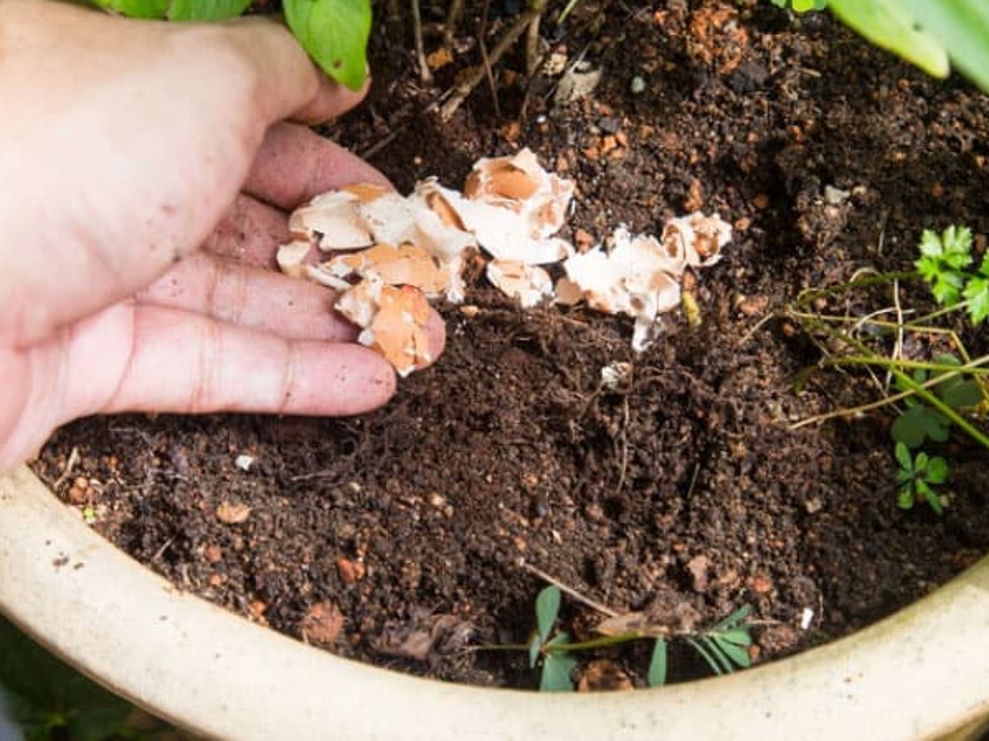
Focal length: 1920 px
Question: For a two-finger grasp, how wide is the brown eggshell piece at (400, 329) (cm)? Just the number.
Answer: 1.8

Question: What's the camera depth reading for the brown eggshell piece at (400, 329) (cm)? Just the number.
Answer: 38.6

